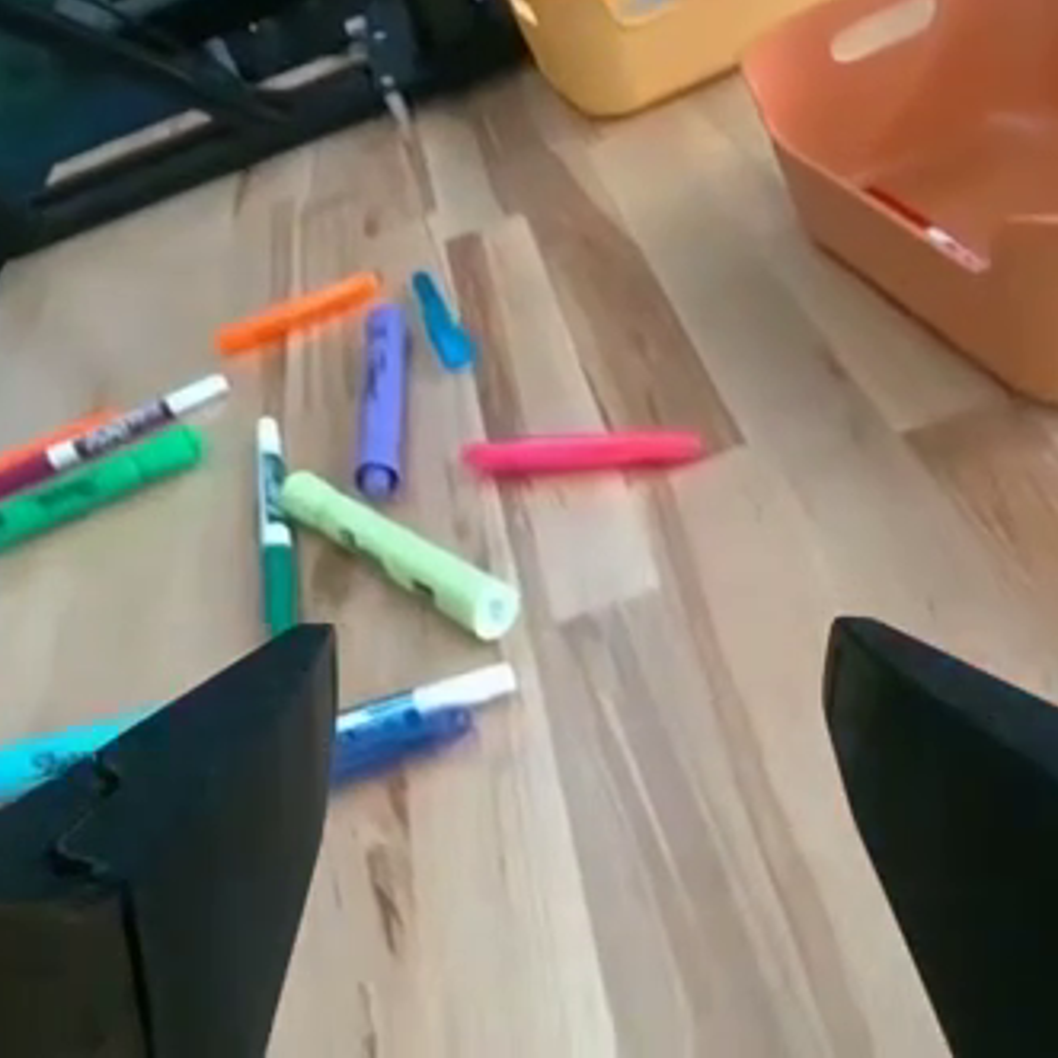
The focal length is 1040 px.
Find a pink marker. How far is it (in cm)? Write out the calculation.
Position in the image: (628, 449)
Opposite edges: (464, 459), (701, 445)
Apparent size = √((701 − 464)² + (459 − 445)²) = 237 px
True size ≈ 8.7 cm
Distance from the camera = focal length × true size / apparent size = 1040 × 8.7 / 237 = 38.2 cm
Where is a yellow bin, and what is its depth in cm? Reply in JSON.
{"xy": [615, 55], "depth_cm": 55.4}
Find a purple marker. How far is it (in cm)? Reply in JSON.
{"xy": [381, 436], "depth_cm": 40.7}
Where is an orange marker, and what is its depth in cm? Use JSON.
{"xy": [254, 334], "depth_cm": 52.5}
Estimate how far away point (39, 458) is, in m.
0.493
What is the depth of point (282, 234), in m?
0.623
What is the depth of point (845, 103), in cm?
42.7
